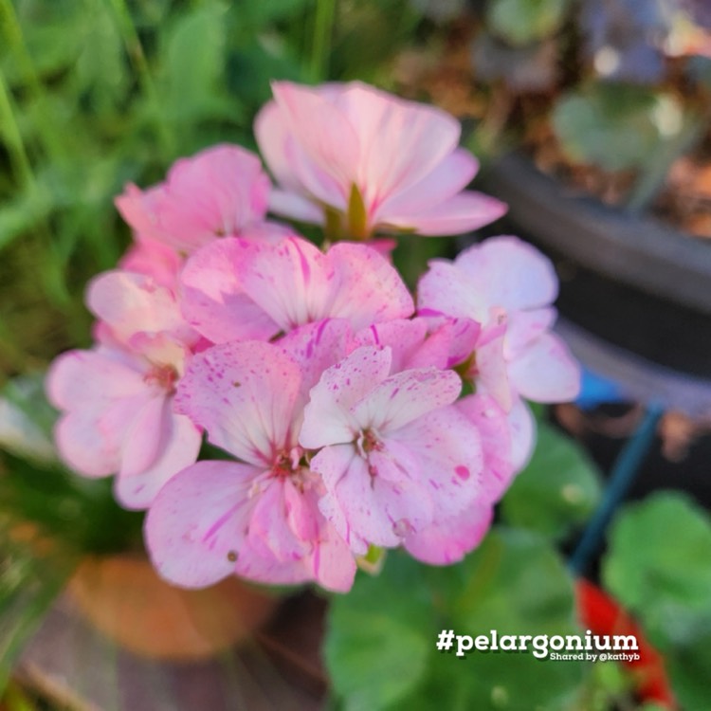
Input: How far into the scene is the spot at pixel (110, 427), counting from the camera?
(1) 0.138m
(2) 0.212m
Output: (2)
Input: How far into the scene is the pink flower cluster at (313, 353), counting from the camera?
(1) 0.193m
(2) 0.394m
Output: (1)
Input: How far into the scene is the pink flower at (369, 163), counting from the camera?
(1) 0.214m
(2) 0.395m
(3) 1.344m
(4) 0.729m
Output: (1)
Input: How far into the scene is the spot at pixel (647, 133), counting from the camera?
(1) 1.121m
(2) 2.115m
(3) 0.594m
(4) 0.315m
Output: (4)
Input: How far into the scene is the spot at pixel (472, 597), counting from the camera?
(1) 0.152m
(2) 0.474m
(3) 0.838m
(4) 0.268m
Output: (4)
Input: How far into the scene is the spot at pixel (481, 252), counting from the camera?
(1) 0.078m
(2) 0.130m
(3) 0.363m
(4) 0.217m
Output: (4)
